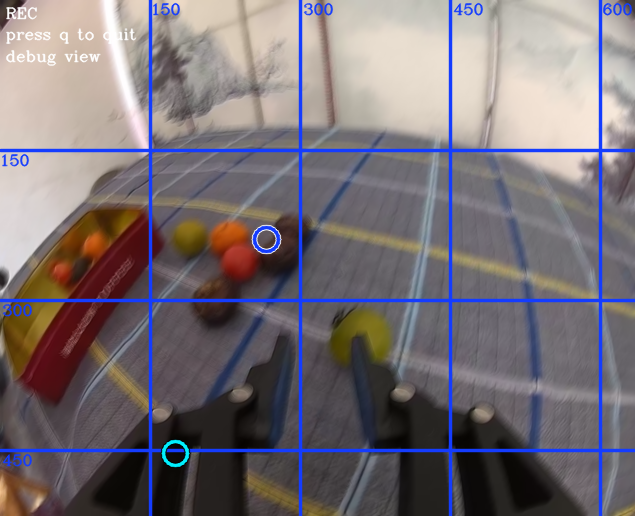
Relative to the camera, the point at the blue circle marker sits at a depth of 0.259 m.
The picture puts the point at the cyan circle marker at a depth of 0.053 m.
